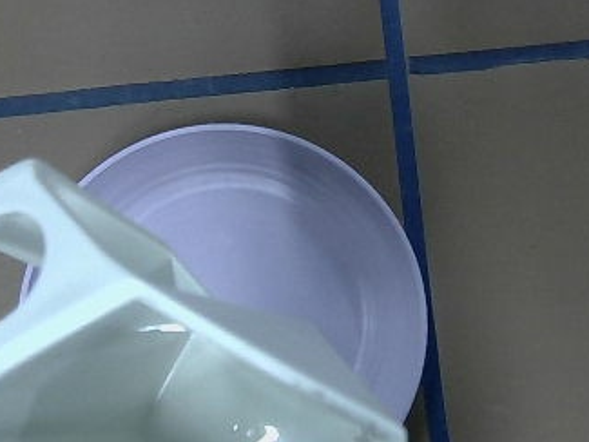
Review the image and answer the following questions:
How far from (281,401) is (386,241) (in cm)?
21.1

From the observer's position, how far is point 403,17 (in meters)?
0.434

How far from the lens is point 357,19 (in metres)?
0.433

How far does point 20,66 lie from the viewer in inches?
16.87

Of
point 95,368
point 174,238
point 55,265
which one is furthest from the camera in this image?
point 174,238

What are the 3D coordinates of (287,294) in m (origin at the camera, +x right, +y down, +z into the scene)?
(-0.004, 0.038, 0.432)

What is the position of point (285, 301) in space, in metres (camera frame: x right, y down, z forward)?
(-0.005, 0.042, 0.432)

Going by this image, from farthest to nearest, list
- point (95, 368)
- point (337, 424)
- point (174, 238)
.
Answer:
point (174, 238)
point (337, 424)
point (95, 368)

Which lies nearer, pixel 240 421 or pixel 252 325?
pixel 252 325

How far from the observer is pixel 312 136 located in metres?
0.434

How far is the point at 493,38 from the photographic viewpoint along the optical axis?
1.433ft

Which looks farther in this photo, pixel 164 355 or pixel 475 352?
pixel 475 352

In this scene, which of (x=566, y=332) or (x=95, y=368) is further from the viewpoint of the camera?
(x=566, y=332)

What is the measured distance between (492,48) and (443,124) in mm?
48

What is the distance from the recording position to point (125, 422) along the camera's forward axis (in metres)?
0.211

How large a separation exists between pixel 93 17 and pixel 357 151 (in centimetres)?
15.0

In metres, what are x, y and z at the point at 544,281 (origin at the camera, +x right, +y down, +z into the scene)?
(0.133, 0.032, 0.440)

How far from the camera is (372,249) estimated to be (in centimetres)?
42.2

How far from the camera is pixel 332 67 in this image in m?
0.434

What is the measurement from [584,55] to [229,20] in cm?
18.8

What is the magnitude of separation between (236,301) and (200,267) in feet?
0.084

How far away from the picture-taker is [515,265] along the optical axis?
17.29 inches

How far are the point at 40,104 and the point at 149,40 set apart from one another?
6.3 centimetres
